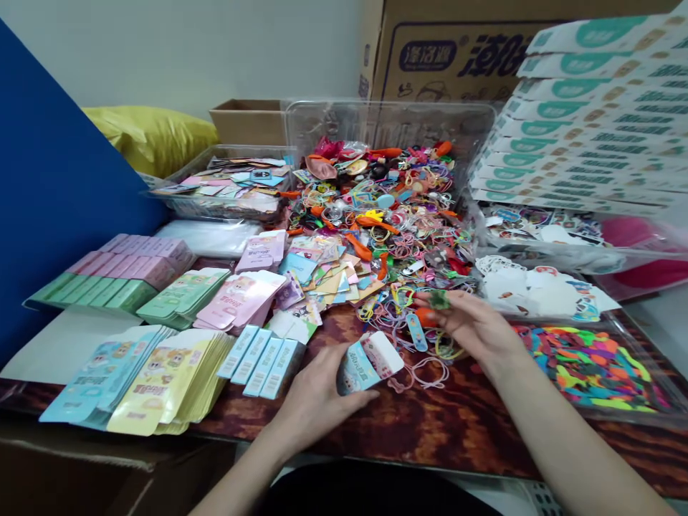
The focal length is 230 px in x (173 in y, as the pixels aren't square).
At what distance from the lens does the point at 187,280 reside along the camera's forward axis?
16.47 inches

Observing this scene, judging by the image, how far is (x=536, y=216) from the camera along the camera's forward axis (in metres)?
0.578

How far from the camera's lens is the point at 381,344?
1.033ft

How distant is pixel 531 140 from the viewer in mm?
430

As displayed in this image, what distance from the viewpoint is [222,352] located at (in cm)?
32.8

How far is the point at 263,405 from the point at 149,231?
0.589 meters

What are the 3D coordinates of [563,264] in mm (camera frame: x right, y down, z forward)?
(472, 17, 527)

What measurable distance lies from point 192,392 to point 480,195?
707 mm

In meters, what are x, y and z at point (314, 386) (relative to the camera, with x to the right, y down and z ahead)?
(-0.037, 0.203, 0.269)

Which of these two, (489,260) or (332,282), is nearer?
(332,282)

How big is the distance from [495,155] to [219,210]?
65.8cm

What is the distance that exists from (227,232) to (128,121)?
1.847 ft

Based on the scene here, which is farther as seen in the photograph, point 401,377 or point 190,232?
point 190,232

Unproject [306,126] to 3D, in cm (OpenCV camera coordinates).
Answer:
(-10.2, -46.1, 58.3)

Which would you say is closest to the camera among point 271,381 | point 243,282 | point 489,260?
point 271,381

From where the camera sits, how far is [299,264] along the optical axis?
1.522 feet

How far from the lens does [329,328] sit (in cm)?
42.0

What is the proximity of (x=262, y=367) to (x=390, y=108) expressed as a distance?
0.768m

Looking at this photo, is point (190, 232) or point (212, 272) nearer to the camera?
point (212, 272)

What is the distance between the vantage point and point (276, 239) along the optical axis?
0.509m

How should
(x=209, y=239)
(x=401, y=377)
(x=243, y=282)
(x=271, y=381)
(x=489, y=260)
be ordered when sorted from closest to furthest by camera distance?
(x=271, y=381) → (x=401, y=377) → (x=243, y=282) → (x=489, y=260) → (x=209, y=239)

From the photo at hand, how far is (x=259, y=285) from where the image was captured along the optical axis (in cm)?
41.1

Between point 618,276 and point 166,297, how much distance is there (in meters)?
1.259
